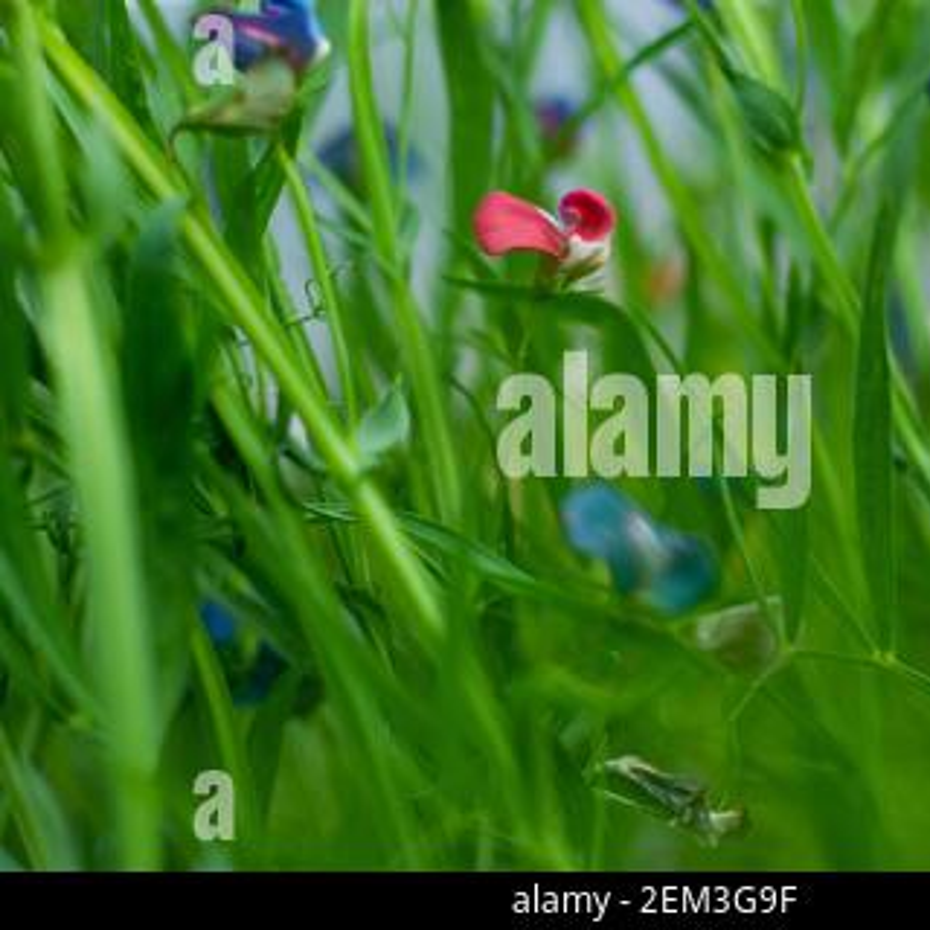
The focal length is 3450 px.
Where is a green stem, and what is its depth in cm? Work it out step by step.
Location: (257, 332)
Endpoints: (47, 24), (443, 629)
Size in pixels = sqrt((443 - 47)^2 + (629 - 24)^2) = 723 px
Physical size ≈ 7.5 cm
Depth = focal length * physical size / size in pixels = 3450 * 7.5 / 723 = 35.8 cm
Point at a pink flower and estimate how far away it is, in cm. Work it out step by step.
Location: (550, 231)
Endpoints: (475, 222), (608, 239)
Size in pixels = sqrt((608 - 475)^2 + (239 - 222)^2) = 134 px
Physical size ≈ 1.5 cm
Depth = focal length * physical size / size in pixels = 3450 * 1.5 / 134 = 38.6 cm
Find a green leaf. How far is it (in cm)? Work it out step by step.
Location: (879, 431)
Endpoints: (884, 210), (884, 646)
Size in pixels = 646 - 210 = 436 px
Physical size ≈ 4.9 cm
Depth = focal length * physical size / size in pixels = 3450 * 4.9 / 436 = 38.8 cm
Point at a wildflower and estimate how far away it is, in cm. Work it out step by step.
Location: (640, 550)
Endpoints: (565, 498), (707, 597)
Size in pixels = sqrt((707 - 565)^2 + (597 - 498)^2) = 173 px
Physical size ≈ 1.8 cm
Depth = focal length * physical size / size in pixels = 3450 * 1.8 / 173 = 35.9 cm
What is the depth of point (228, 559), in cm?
38.5
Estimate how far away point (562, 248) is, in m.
0.391
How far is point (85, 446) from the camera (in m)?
0.325
